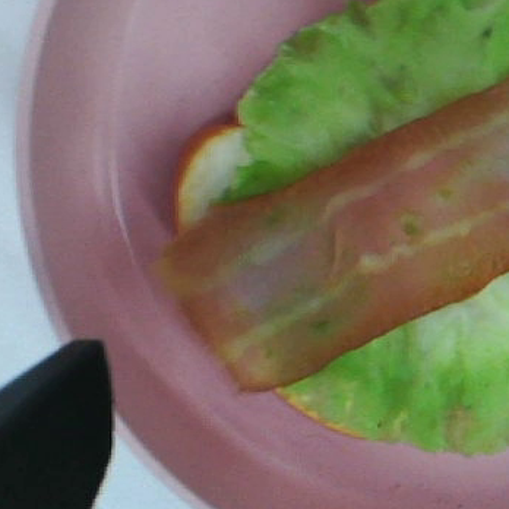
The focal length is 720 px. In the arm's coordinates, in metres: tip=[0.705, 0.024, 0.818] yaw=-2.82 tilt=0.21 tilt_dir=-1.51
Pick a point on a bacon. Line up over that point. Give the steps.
Bacon: at (288, 277)
Where the gripper would land: (348, 304)
Offset right in the image: about -0.014 m
Offset up in the image: about 0.007 m
Image right, in the arm's axes = (cos(yaw), sin(yaw)) = (cos(-2.82), sin(-2.82)) = (-0.949, -0.316)
Image up, in the arm's axes = (-sin(yaw), cos(yaw)) = (0.316, -0.949)
Move = offset right * image right + offset up * image up = -0.014 * (-0.949, -0.316) + 0.007 * (0.316, -0.949) = (0.015, -0.002) m
New position = tip + move = (0.705, 0.024) + (0.015, -0.002) = (0.720, 0.022) m
Distance to move = sqrt(0.015^2 + (-0.002)^2) = 0.015 m
Already lined up (within 0.02 m)? 0.015 < 0.02, so yes
